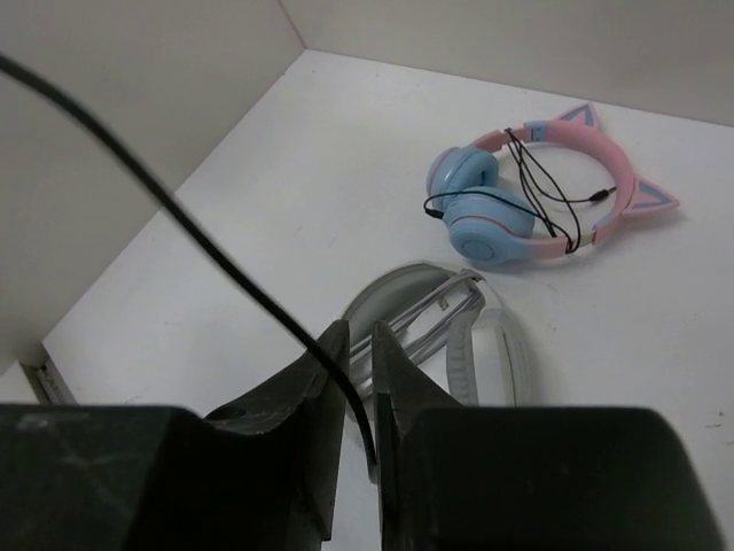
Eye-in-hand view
Query: I need to know: is the surface at (215, 323) nearer the camera than the surface at (634, 123) is? (yes/no)
Result: No
Query: Am I right that the surface at (342, 515) is closer to the camera than the surface at (88, 176), or not? (yes/no)
Result: Yes
Query: How far back from the lens is the surface at (63, 257)? Tell me briefly.
Result: Looks like 70.0 centimeters.
Query: What's the straight distance from the surface at (200, 24) over to the surface at (215, 323)? Tell me briefly.
Result: Looks like 48.0 centimeters.
